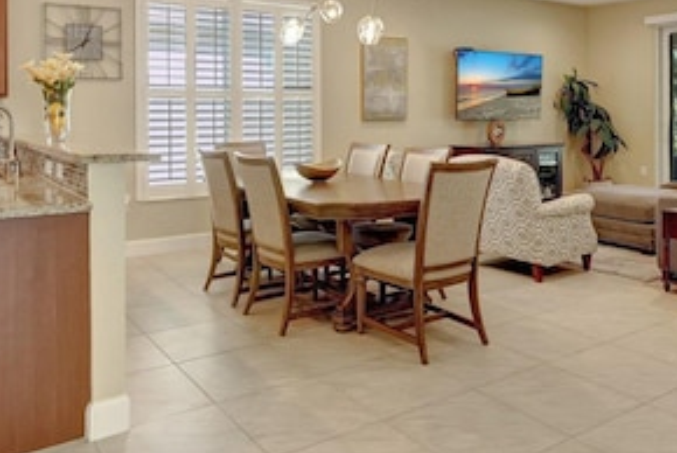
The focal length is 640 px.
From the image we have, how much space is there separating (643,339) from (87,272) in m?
3.02

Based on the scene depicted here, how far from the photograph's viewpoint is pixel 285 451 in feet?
8.60

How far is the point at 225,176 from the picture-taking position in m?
4.15

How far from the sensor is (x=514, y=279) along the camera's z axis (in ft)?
16.8

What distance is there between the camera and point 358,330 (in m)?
3.89

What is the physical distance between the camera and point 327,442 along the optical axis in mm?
2691

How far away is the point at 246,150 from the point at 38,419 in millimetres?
2858

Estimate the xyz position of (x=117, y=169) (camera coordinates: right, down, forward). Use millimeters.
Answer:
(-924, -254, 2666)

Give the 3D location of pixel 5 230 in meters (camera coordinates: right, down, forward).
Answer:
(-1.25, 0.00, 2.43)

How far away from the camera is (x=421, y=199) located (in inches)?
141

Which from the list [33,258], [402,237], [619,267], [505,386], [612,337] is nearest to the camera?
[33,258]

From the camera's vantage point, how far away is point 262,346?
3677 millimetres

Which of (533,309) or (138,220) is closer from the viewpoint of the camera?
(533,309)

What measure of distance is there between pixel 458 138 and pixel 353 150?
2.83m

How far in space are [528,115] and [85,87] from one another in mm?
5636

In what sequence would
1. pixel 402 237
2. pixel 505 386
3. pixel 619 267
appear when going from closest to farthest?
pixel 505 386 < pixel 402 237 < pixel 619 267

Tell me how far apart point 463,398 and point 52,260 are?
1875 millimetres

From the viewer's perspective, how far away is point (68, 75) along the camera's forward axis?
344 centimetres

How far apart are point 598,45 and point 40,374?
8.56m

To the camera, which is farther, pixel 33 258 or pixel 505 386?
pixel 505 386

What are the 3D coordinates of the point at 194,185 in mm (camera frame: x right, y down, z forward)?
(-1328, -411, 5910)

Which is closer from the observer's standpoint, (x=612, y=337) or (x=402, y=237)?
(x=612, y=337)

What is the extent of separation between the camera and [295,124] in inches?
251
